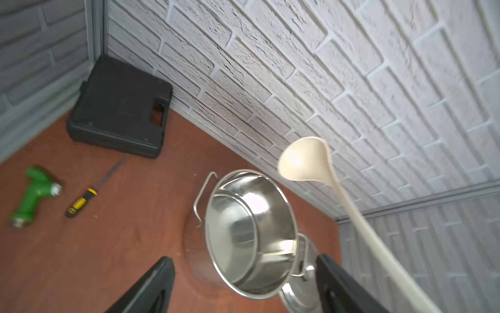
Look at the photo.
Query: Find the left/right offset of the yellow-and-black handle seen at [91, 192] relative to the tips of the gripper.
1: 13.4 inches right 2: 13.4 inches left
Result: 2
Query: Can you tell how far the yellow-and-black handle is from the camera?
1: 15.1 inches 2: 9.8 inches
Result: 1
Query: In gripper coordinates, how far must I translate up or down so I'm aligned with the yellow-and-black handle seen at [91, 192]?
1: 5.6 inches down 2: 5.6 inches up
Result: 1
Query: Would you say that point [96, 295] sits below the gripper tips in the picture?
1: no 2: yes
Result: 2
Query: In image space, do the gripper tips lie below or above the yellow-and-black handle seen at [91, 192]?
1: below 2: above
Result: 1
